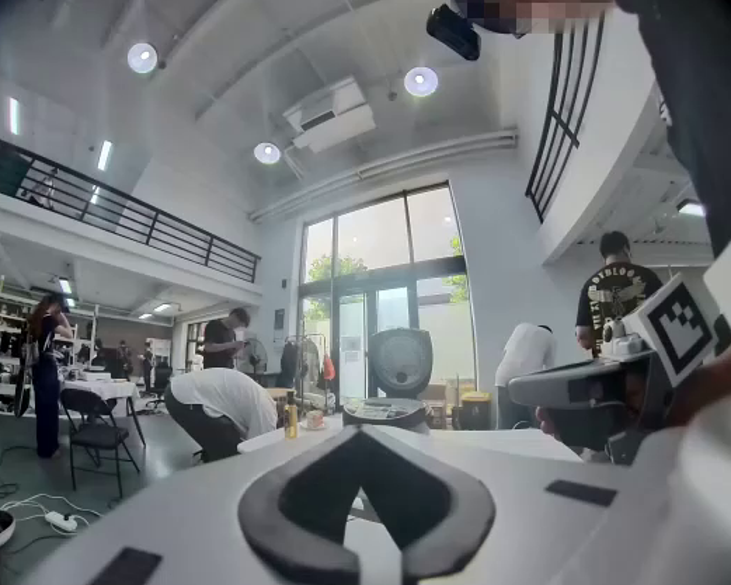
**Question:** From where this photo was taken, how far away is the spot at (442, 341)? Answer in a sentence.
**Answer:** The camera is 3.28m from the spot at (442, 341).

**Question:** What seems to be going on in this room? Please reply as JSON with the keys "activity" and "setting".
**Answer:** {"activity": "people working around tables while a gripper is held over a tabletop", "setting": "large workshop-like room with a high ceiling"}

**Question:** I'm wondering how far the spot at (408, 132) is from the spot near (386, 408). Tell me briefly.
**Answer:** Around 5.18m.

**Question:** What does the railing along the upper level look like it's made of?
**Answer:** It looks like dark painted metal.

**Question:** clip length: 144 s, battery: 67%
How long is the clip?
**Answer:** 144 s

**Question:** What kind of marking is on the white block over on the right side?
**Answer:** It has a black and white square pattern, like a printed tracking marker.

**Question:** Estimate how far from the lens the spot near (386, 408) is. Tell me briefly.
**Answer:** 0.51m from the camera.

